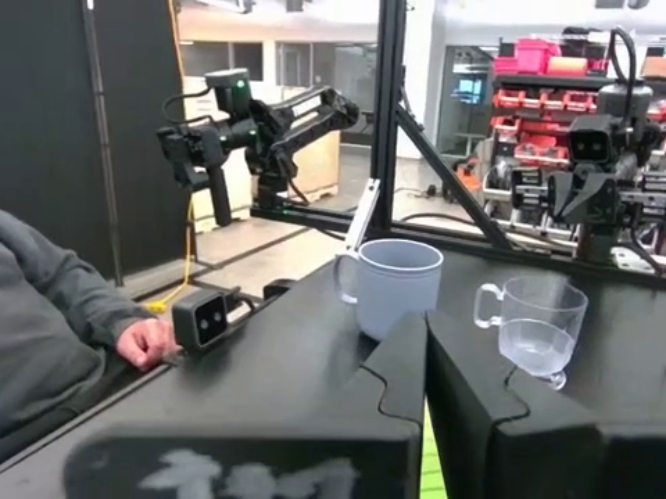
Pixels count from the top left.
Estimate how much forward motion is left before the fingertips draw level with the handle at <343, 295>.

0.403 metres.

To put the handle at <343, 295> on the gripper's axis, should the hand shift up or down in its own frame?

Down.

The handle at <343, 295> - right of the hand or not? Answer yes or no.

No.

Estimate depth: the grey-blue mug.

0.427 metres.

